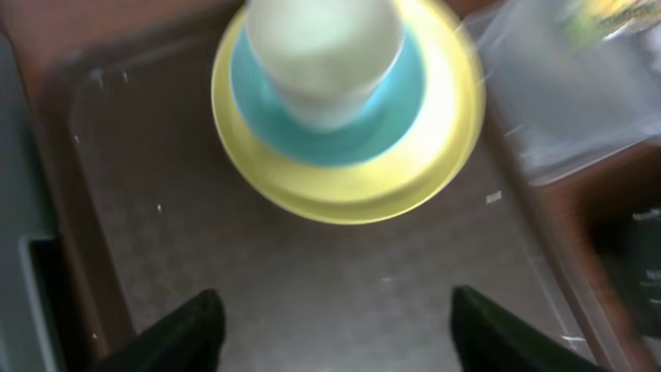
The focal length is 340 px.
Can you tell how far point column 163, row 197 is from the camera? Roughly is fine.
230 millimeters

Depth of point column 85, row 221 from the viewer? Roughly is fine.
223 millimeters

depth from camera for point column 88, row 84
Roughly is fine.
238 millimeters

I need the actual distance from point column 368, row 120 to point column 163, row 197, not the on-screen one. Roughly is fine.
149 millimeters

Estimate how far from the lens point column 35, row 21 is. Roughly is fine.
247 millimeters

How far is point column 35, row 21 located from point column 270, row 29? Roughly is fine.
217 millimeters

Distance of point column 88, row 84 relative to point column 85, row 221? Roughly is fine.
99 millimeters

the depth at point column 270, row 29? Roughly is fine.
157 millimeters

